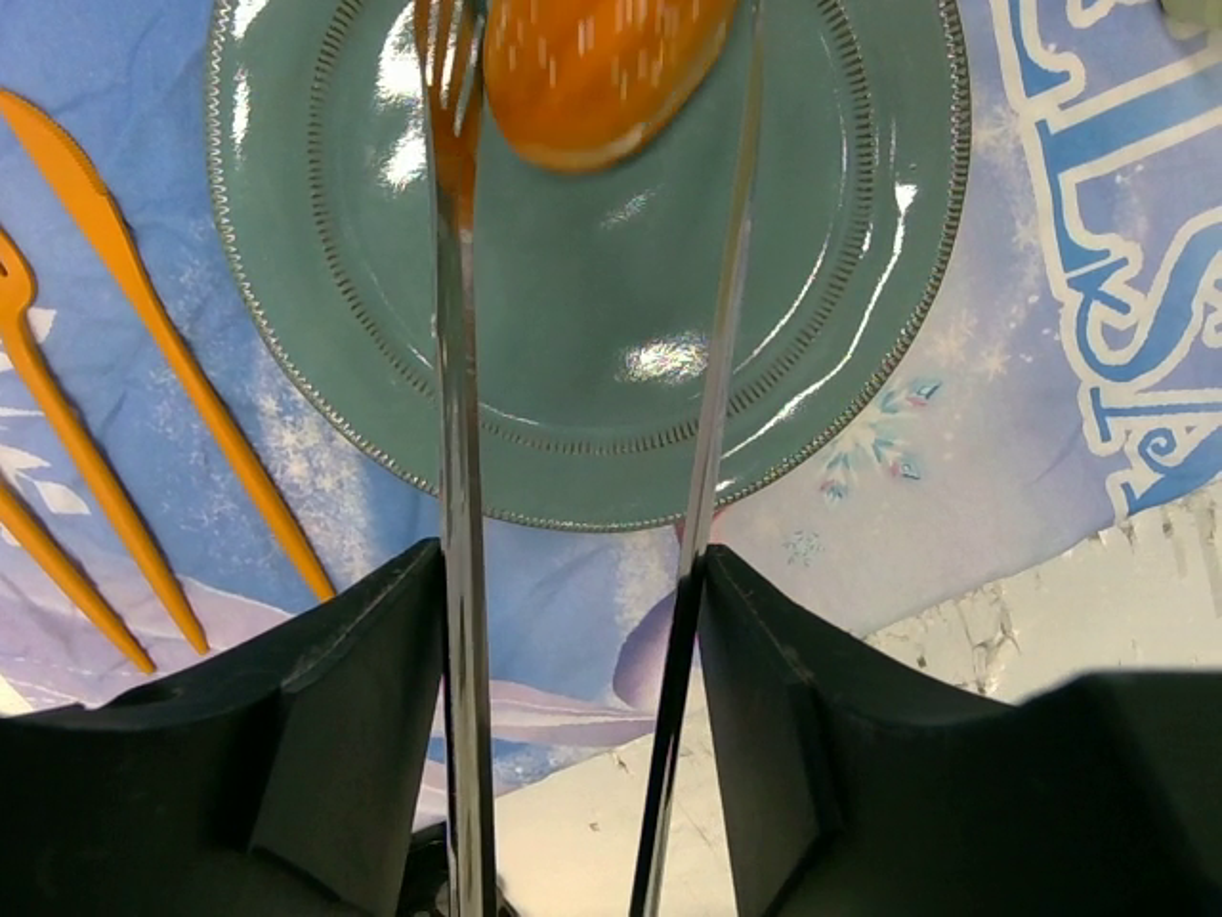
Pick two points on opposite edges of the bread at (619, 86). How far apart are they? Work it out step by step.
Actual size ≈ 5.4 cm
Edges: (487, 86), (697, 86)
Size in the image = 697 - 487 = 210 px
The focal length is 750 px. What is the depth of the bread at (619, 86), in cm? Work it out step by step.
Distance from the camera = focal length × actual size / size in the image = 750 × 5.4 / 210 = 19.3 cm
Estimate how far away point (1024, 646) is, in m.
0.311
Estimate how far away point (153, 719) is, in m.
0.060
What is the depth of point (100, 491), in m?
0.250
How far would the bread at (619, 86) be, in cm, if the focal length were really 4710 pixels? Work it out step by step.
Distance from the camera = focal length × actual size / size in the image = 4710 × 5.4 / 210 = 121.1 cm
